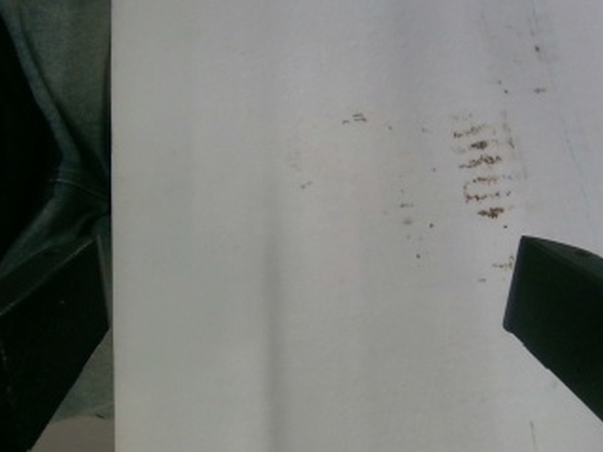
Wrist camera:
Of the spot at 468,174 and the spot at 16,179, which sits deeper in the scene? The more distant is the spot at 16,179.
what is distance between the spot at 353,232 and the spot at 453,251 6.3 cm or so.
In the actual world, the spot at 507,413 is how far from the spot at 468,174? Straight line: 14.6 cm.
Distance of the spot at 507,413 from the lens? I'd estimate 24.8 cm.
From where this photo was taken, how far away is the spot at 453,251? Looks like 26.4 cm.
